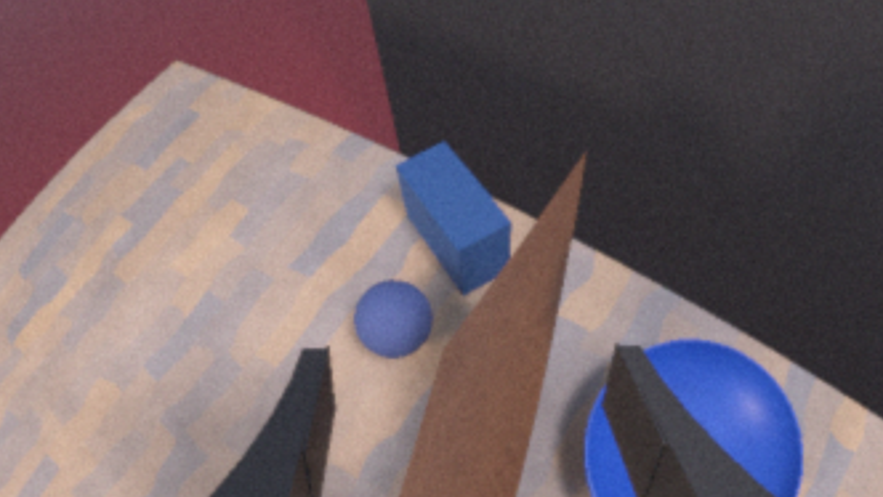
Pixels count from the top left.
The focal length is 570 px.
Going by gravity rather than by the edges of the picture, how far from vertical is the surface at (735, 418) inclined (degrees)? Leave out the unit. 53
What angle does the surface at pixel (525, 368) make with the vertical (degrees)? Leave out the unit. 18
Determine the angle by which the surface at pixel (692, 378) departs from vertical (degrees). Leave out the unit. 47
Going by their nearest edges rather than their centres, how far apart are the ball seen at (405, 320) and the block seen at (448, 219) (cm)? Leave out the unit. 2
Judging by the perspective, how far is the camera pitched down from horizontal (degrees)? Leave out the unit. 57
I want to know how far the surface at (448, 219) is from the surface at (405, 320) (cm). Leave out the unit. 5
